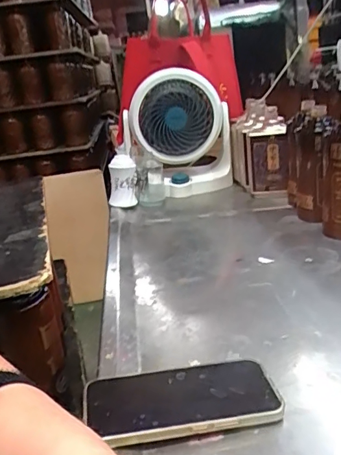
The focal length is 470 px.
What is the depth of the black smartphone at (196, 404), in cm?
39.2
